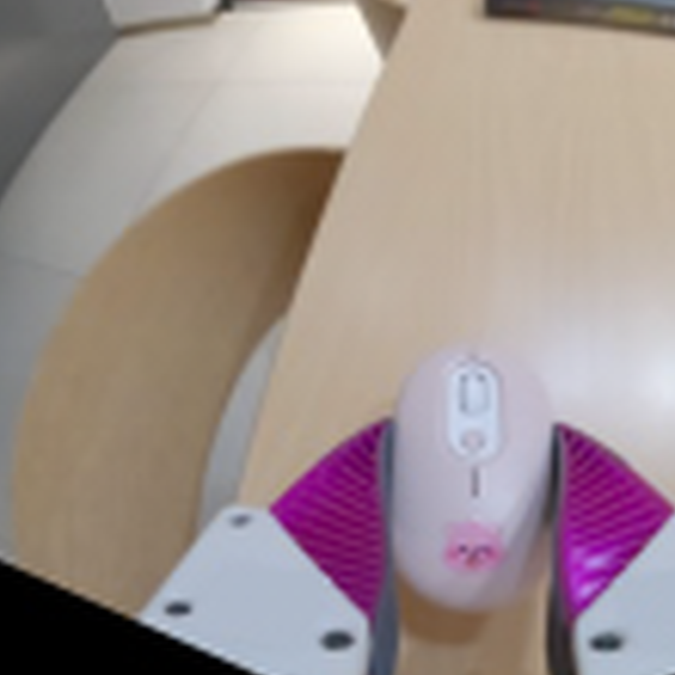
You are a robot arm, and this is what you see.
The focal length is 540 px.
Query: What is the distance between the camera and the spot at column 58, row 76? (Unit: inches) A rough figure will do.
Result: 73in.
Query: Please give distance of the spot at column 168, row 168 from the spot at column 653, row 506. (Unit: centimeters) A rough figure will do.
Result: 167cm.
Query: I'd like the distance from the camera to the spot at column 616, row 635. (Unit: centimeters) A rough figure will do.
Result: 7cm.
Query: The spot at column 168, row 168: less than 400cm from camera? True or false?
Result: True.
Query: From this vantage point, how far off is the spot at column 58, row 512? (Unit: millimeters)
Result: 310mm.
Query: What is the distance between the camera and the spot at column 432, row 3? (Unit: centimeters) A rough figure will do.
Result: 39cm.
